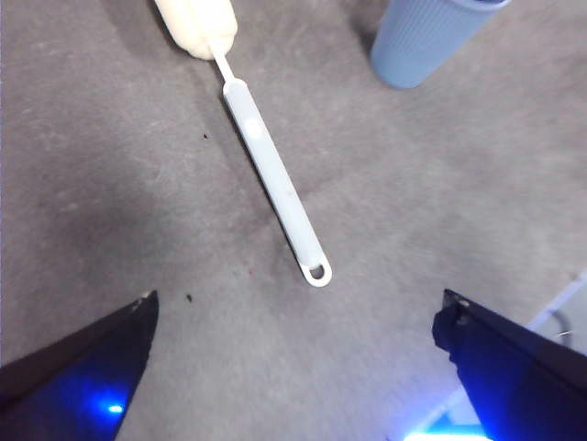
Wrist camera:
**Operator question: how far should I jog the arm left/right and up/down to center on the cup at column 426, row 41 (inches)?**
right: 3.8 in; up: 3.5 in

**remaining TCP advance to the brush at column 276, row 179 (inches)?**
approx. 7.0 in

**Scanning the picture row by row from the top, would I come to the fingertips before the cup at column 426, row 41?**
nope

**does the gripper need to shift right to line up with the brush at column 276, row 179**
nope

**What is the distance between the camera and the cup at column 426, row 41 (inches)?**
approx. 12.7 in

